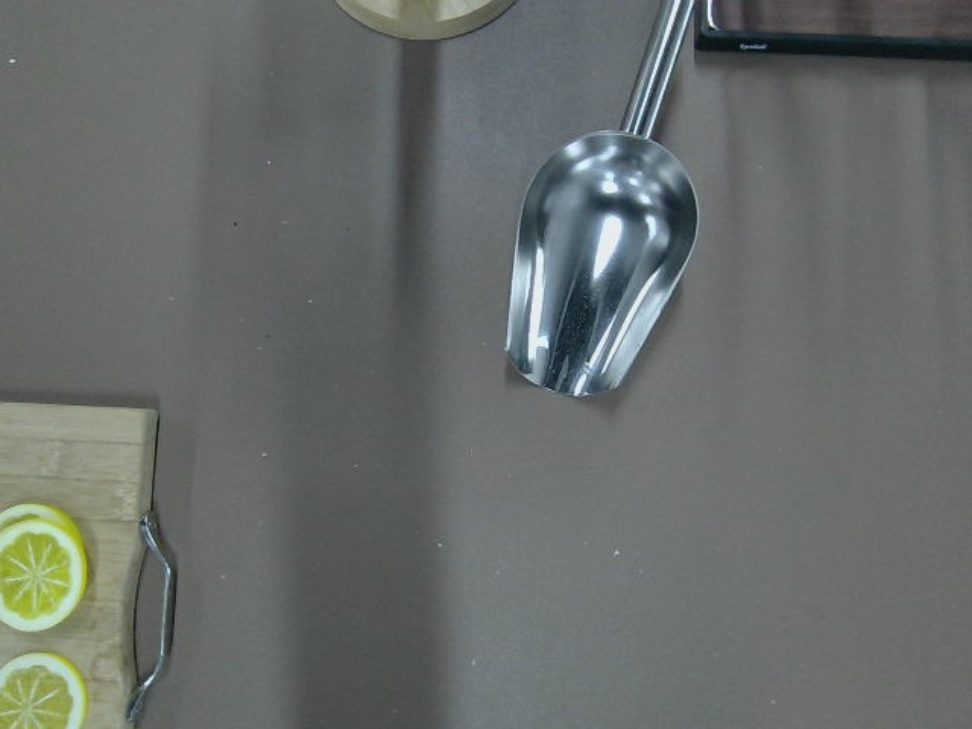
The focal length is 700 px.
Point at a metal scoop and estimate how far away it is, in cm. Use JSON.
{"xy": [609, 219], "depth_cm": 38.6}
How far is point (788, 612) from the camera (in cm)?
39.3
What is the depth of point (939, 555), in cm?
39.3
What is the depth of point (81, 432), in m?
0.401
